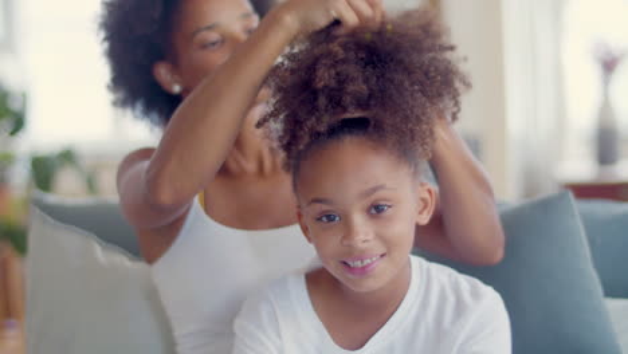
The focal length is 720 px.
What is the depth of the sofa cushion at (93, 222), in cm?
178.1
